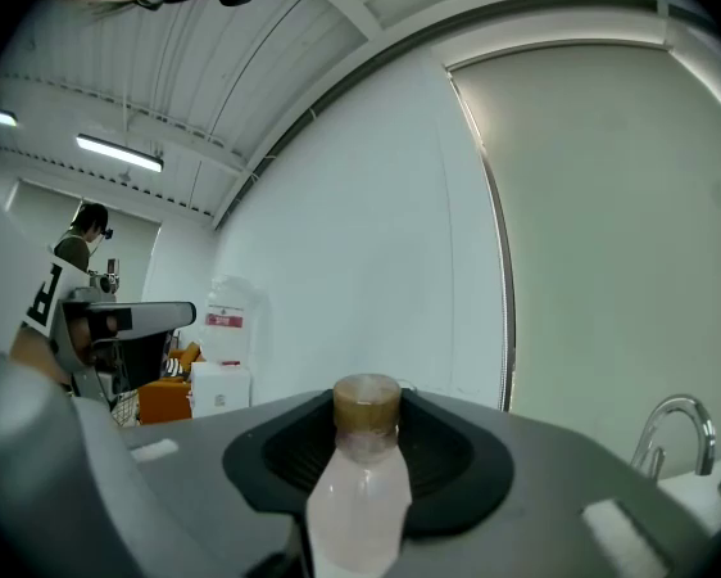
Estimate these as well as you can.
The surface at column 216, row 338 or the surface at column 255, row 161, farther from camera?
The surface at column 255, row 161, by depth.
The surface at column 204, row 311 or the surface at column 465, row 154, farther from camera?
The surface at column 204, row 311, by depth.
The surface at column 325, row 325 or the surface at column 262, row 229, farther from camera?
The surface at column 262, row 229, by depth.
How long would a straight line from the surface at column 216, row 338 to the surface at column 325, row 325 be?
Close to 69.4 centimeters.
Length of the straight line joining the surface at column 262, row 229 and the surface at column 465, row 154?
Somewhere around 133.6 centimeters.
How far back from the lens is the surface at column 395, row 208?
Roughly 53.3 centimeters.
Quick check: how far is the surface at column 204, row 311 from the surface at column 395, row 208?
I get 106.7 centimeters.
